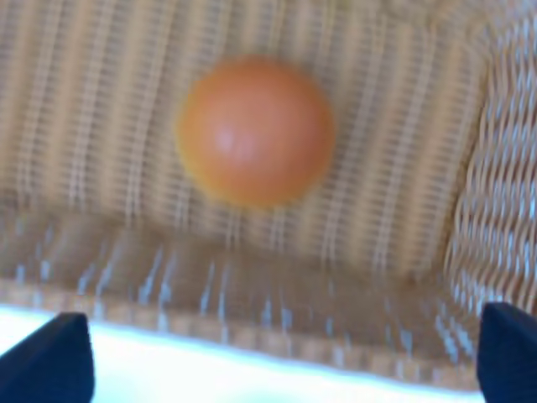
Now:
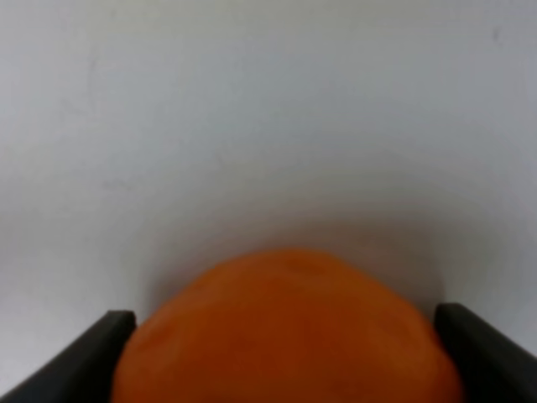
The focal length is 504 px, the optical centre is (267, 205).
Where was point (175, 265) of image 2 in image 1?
out of view
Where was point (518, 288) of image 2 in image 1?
out of view
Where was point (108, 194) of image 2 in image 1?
out of view
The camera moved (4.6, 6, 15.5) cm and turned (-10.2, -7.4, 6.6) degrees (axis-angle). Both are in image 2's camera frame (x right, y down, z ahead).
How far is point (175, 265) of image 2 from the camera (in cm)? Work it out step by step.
Match in image 1: out of view, so can't triangulate
Depth by eye ≈ 12.7 cm
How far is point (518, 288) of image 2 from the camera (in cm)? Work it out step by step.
Match in image 1: out of view, so can't triangulate
Depth by eye ≈ 12.4 cm
